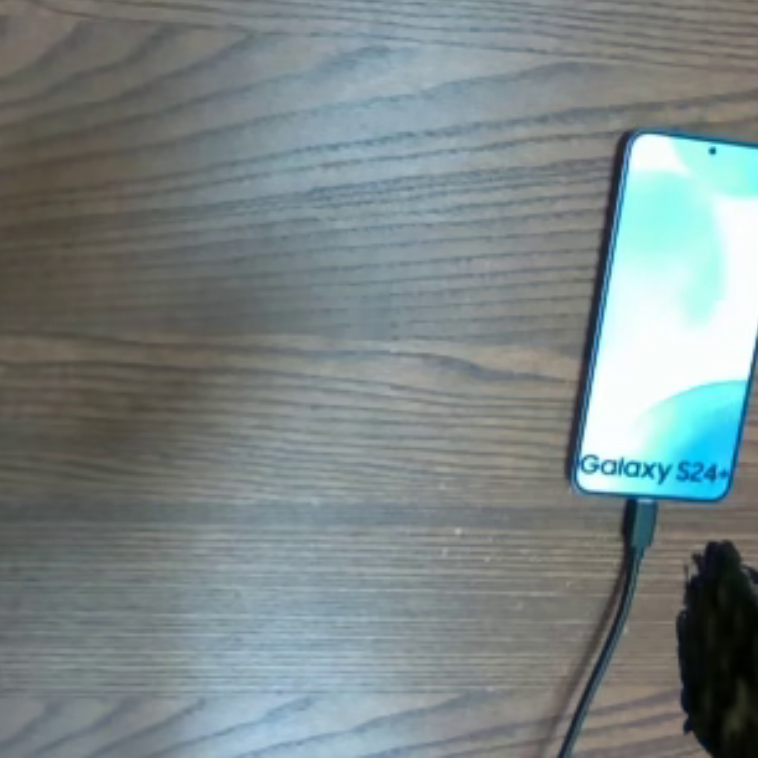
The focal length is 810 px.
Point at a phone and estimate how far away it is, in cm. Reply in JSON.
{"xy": [699, 187], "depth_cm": 33.6}
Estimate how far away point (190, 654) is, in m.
0.352
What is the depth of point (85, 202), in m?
0.318
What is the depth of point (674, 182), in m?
0.335
